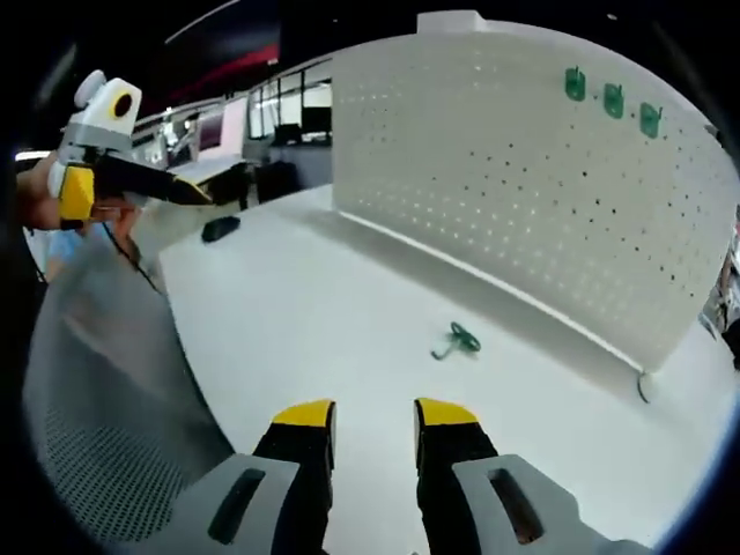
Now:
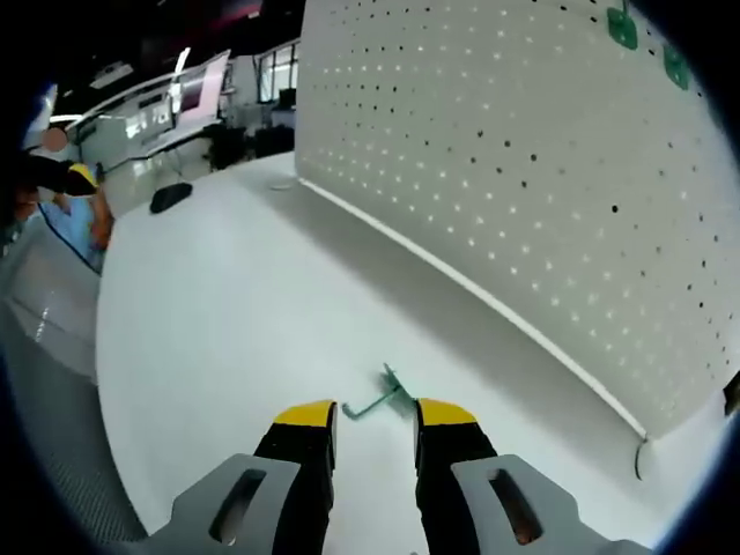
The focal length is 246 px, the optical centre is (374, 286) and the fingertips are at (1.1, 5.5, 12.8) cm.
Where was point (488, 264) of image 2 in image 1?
[499, 261]
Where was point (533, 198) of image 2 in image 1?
[525, 213]
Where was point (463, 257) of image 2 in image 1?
[480, 259]
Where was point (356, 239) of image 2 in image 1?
[400, 254]
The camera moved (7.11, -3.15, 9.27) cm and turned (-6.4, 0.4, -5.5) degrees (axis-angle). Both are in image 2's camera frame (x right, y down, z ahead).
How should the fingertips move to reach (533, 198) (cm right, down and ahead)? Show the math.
Same point in image 1: (525, 213)
Lens distortion: too large to triangulate
Depth ≈ 16.0 cm
Right of the camera ≈ 12.9 cm
Down from the camera ≈ -7.2 cm
From the fingertips = (right, down, depth) - fingertips = (12.9, -7.2, 16.0) - (1.1, 5.5, 12.8) = (11.8, -12.7, 3.2) cm
Is that point where the fingertips would close? no
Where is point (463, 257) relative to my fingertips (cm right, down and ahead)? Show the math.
Same point in image 1: (480, 259)
Lens distortion: too large to triangulate
Depth ≈ 24.1 cm
Right of the camera ≈ 9.1 cm
Down from the camera ≈ -3.0 cm
From the fingertips = (right, down, depth) - fingertips = (9.1, -3.0, 24.1) - (1.1, 5.5, 12.8) = (8.0, -8.5, 11.3) cm
Is that point where the fingertips would close? no
